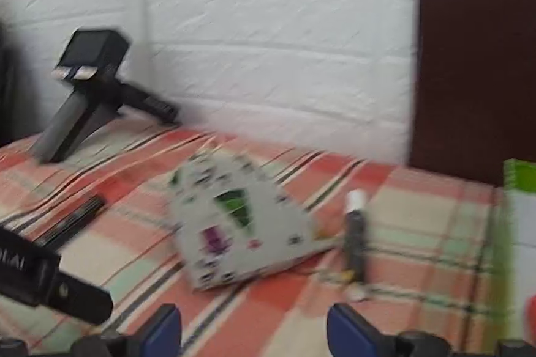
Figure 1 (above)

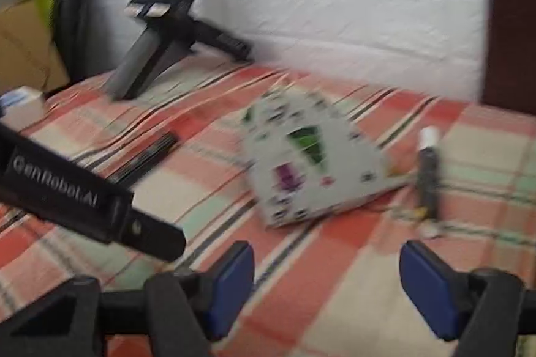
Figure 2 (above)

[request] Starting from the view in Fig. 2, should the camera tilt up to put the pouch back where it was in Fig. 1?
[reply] yes
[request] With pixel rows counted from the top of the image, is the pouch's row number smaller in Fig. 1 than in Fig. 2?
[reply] no
